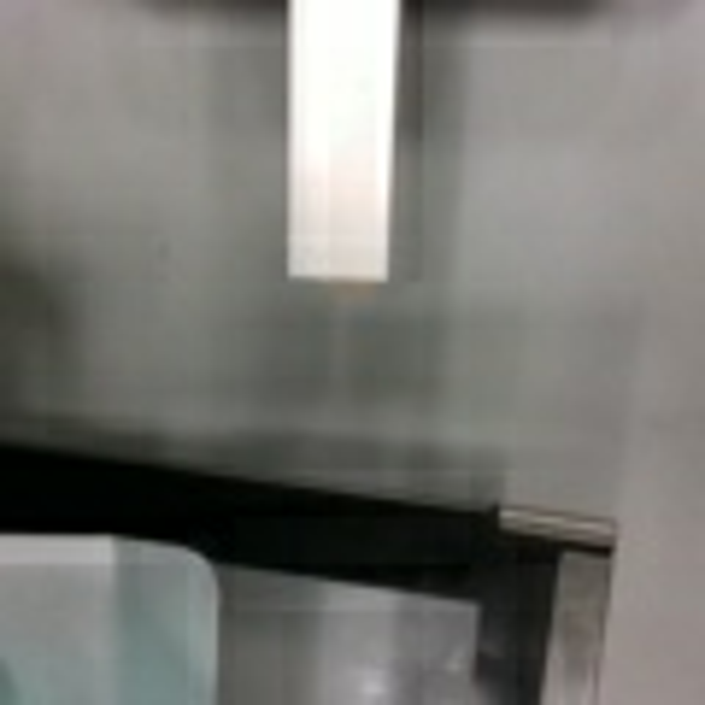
(1) How far back from the lens is the spot at pixel (514, 349)? Answer in a sentence.
Solution: Along the camera's viewing axis, the spot at pixel (514, 349) is 9.9 inches out.
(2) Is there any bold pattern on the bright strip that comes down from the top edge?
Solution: No, it looks plain white with just a faint warm tint toward its lower end.
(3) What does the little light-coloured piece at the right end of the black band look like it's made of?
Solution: It looks like metal, though the blur makes it hard to be certain.
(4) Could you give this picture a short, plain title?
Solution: Blurry white bar and grey surface
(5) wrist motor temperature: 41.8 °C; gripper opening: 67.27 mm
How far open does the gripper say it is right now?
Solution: 67.27 mm
